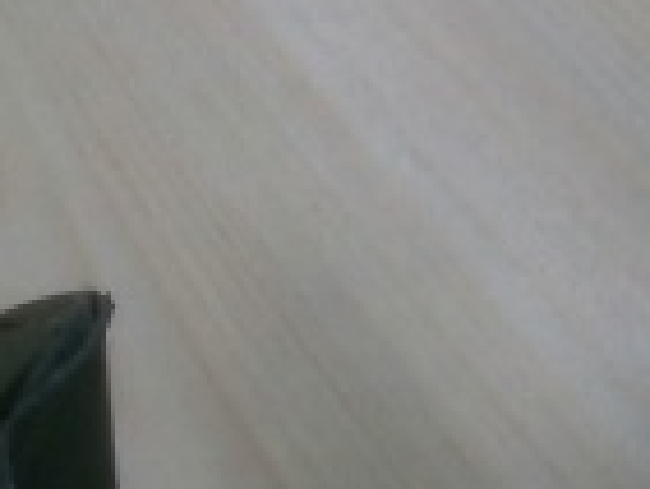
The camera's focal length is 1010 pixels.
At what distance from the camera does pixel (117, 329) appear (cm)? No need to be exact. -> ~13 cm.
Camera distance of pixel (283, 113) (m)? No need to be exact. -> ~0.14 m.
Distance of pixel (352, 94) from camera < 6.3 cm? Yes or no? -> No.
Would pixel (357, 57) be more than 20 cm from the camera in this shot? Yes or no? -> No.
